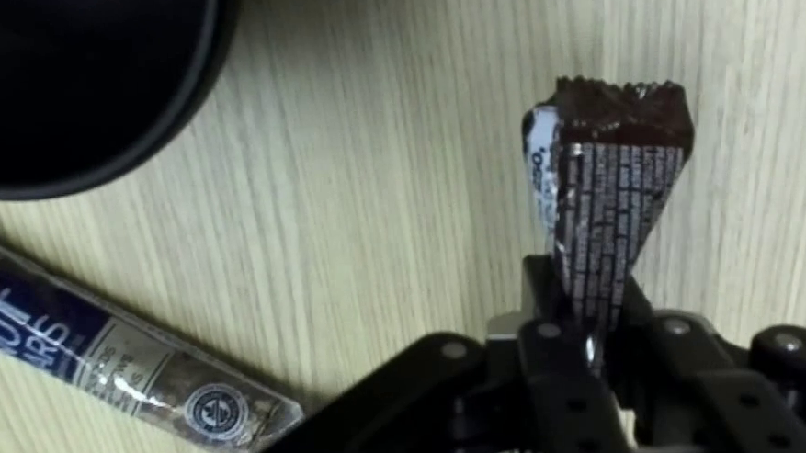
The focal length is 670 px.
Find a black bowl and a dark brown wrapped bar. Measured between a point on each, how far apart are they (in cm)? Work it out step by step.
Black bowl: at (179, 90), depth ≈ 13.4 cm
Dark brown wrapped bar: at (617, 181), depth ≈ 13.1 cm
Difference across the image ≈ 8.8 cm
Depth difference = 13.4 - 13.1 = 0.3 cm
Distance = √(difference across the image² + depth difference²) = √(8.8² + 0.3²) = 8.8 cm
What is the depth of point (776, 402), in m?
0.096
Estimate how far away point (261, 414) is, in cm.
23.2
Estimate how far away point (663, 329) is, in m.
0.128
